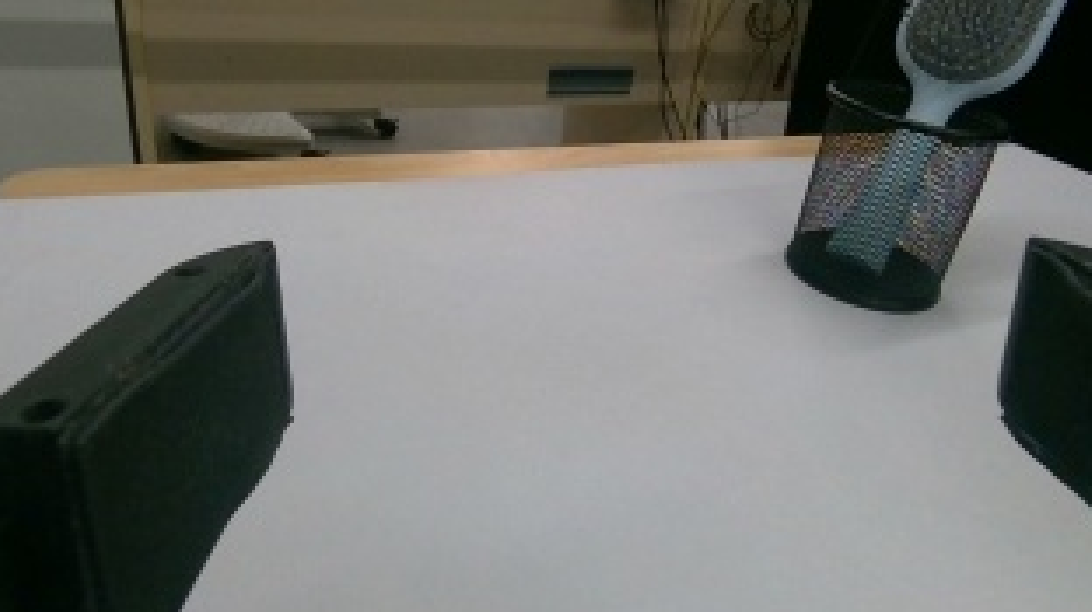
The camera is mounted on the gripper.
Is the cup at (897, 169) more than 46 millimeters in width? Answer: yes
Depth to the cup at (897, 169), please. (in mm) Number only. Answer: 364
